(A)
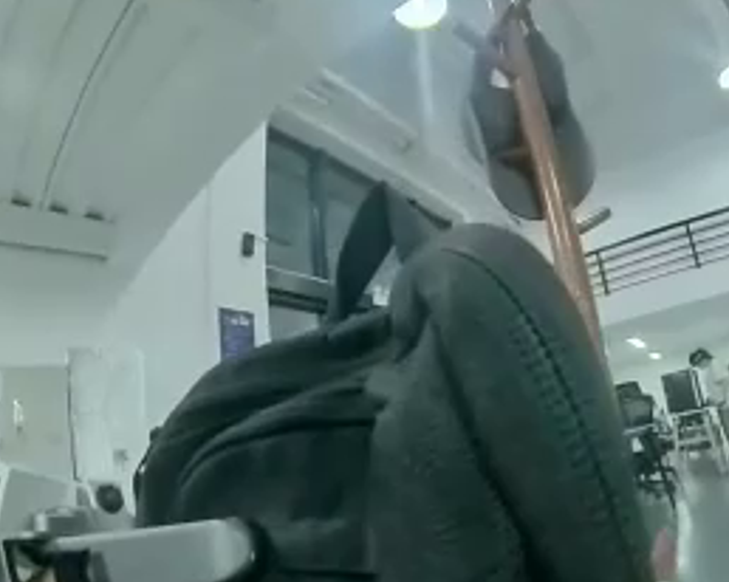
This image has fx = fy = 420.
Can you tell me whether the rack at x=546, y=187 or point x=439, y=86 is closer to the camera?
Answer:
rack at x=546, y=187
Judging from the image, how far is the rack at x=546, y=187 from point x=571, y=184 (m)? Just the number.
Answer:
0.03
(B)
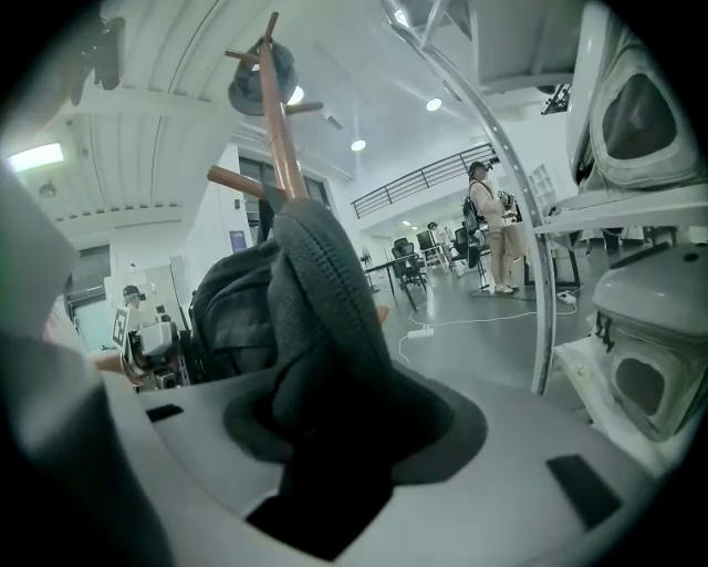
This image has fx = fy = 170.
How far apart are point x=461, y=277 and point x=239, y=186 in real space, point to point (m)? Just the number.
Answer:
3.65
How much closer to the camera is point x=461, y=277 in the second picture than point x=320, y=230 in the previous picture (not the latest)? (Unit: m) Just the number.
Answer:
1.92
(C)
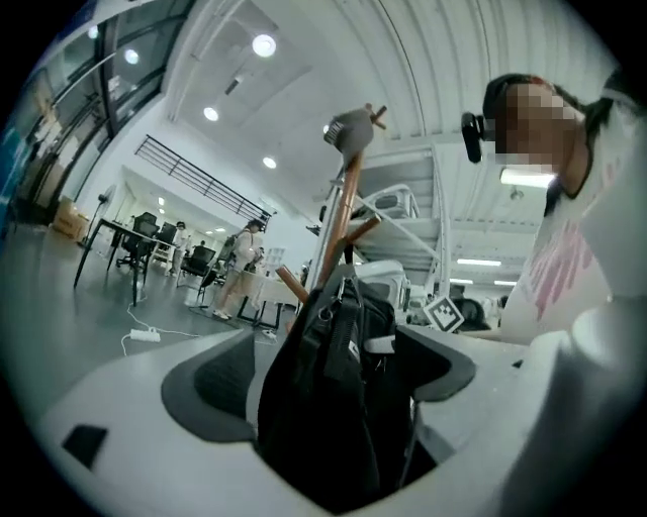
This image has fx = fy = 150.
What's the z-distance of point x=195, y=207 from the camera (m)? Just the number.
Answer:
3.93
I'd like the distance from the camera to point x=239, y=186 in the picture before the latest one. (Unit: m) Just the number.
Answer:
0.15
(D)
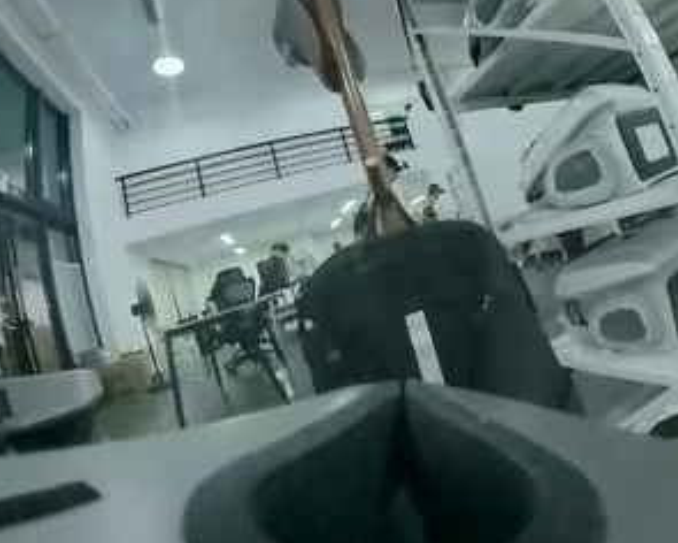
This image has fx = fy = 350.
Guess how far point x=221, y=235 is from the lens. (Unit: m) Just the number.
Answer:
6.02
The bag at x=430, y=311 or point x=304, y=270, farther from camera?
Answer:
point x=304, y=270
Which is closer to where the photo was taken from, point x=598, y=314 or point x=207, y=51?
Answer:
point x=598, y=314
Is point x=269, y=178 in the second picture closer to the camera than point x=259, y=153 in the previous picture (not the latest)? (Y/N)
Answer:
Y
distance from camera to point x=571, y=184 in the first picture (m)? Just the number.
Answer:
0.42
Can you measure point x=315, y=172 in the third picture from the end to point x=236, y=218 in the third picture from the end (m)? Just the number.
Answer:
3.46
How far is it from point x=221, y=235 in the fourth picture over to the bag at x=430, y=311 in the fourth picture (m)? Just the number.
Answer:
6.04
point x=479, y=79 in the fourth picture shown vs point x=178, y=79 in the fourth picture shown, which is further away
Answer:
point x=178, y=79 in the fourth picture shown
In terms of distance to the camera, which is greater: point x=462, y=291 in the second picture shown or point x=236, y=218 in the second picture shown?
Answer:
point x=236, y=218 in the second picture shown
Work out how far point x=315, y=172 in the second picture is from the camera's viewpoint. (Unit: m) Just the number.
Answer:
4.98
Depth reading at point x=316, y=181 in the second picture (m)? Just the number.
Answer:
5.32
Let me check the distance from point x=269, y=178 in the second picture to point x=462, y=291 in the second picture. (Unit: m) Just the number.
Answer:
5.13
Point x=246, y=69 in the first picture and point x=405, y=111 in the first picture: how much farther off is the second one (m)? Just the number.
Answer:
3.64
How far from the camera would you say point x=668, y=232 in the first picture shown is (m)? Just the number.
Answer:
5.01
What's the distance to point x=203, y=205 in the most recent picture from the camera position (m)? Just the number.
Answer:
5.94
